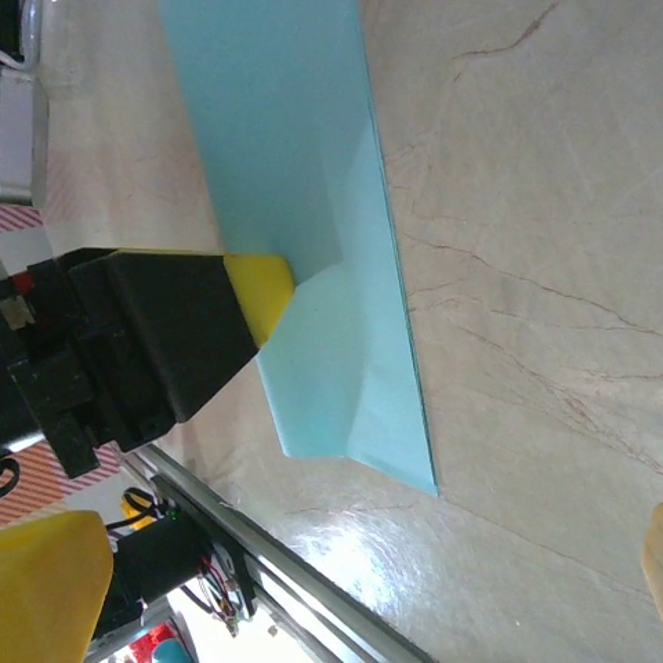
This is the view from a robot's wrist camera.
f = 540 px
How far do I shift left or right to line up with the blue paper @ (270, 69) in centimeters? left by 4
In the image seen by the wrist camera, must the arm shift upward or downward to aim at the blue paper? up
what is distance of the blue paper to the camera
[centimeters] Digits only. 20
